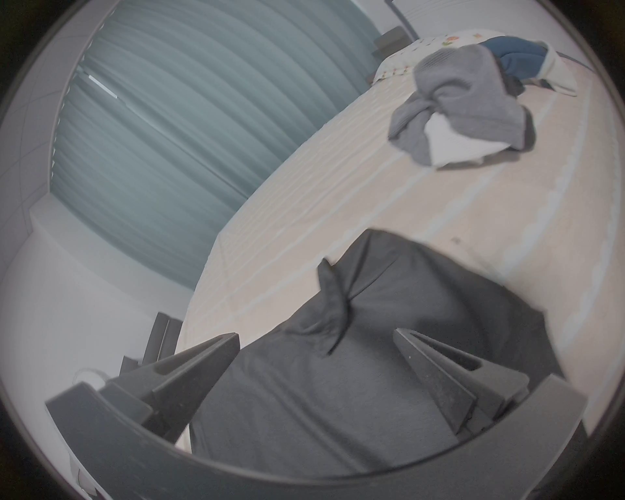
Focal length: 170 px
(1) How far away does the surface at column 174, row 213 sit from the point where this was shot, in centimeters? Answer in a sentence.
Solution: The surface at column 174, row 213 is at a depth of 129.7 centimeters.
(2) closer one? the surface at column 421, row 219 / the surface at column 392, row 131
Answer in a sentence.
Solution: From the camera's viewpoint, the closer of the surface at column 421, row 219 and the surface at column 392, row 131 is the surface at column 421, row 219.
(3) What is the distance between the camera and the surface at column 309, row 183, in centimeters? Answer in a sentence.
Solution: The surface at column 309, row 183 is at a depth of 44.6 centimeters.
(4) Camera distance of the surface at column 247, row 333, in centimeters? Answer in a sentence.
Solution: Along the camera's viewing axis, the surface at column 247, row 333 is 27.3 centimeters out.
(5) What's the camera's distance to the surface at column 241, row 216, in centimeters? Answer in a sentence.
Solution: The surface at column 241, row 216 sits 92.8 centimeters from the camera.
